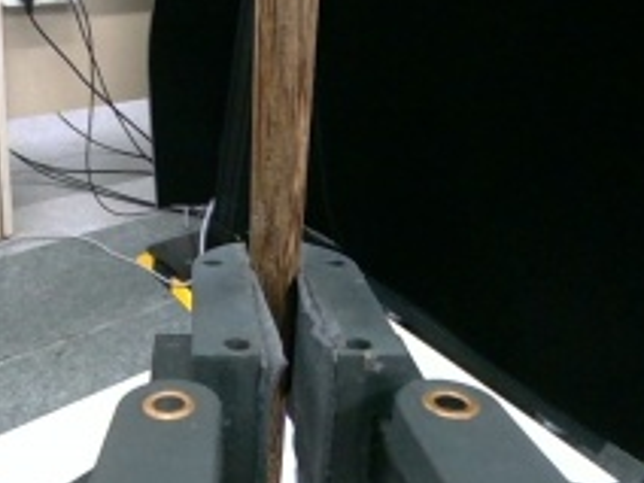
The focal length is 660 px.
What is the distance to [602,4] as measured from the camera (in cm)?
100.2

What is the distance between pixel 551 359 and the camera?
3.994 feet

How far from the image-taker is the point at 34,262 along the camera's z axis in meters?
1.56

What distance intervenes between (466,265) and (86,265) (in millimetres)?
914

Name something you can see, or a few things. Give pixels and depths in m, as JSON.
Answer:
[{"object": "thin brown wooden stick", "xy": [284, 86], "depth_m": 0.086}]

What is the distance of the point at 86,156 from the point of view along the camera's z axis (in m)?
2.08

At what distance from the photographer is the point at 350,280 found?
0.325 feet

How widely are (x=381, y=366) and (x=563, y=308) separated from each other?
1.16 m

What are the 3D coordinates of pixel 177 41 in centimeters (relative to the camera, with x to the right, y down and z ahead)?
(-31.1, -43.1, 139.0)

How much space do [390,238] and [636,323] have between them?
0.47 m

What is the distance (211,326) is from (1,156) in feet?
5.33

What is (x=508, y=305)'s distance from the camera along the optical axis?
1242mm

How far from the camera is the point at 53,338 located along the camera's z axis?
1.36 m

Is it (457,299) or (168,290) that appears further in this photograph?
(168,290)

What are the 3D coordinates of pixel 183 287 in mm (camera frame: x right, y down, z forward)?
(-344, 113, 1602)

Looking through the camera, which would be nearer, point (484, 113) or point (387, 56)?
point (484, 113)

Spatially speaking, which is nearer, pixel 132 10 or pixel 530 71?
pixel 530 71

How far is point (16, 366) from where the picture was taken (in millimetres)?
1268
